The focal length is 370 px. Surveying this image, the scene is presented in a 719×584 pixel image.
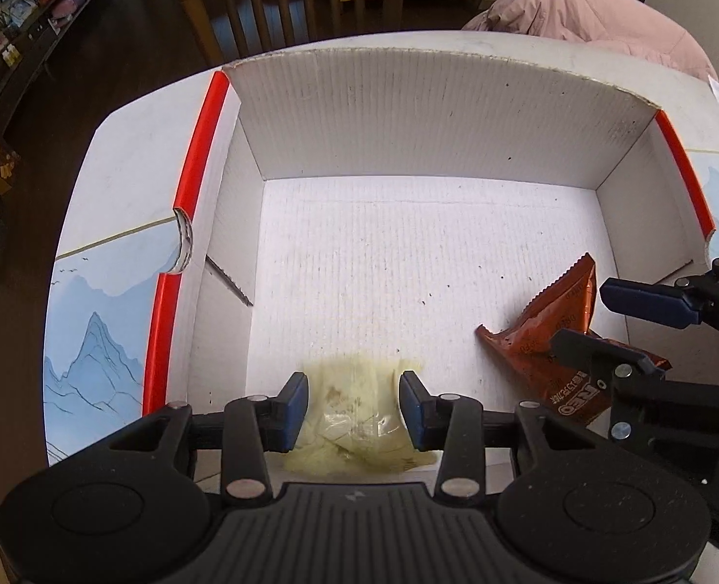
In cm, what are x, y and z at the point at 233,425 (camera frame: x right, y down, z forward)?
(-3.2, 3.4, 8.4)

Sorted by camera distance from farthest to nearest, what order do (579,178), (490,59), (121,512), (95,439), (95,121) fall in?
(95,121)
(579,178)
(95,439)
(490,59)
(121,512)

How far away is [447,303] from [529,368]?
6.7 centimetres

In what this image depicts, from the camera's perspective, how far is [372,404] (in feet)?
0.668

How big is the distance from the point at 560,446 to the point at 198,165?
0.552ft

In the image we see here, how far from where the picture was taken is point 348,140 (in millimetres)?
224

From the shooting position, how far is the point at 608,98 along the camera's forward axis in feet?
0.543

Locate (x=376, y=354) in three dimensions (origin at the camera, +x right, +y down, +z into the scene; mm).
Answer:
(10, 38, 219)

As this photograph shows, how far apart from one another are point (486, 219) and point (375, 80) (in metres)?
0.125

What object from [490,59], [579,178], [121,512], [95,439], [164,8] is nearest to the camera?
[121,512]

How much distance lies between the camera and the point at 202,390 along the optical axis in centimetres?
15.0

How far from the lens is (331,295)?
0.232 m

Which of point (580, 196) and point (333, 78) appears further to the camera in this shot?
point (580, 196)

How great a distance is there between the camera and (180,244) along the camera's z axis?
137 millimetres

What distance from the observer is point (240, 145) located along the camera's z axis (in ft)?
0.653

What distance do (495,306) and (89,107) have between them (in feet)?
7.078

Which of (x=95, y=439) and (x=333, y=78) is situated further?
(x=95, y=439)

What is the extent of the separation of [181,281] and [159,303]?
15 millimetres

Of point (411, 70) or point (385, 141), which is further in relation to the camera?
point (385, 141)

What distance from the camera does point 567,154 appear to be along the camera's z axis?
221 millimetres

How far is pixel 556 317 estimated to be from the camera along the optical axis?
175 millimetres

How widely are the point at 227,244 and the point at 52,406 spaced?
21.3cm

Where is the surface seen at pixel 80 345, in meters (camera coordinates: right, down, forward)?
(-0.218, 0.042, 0.222)
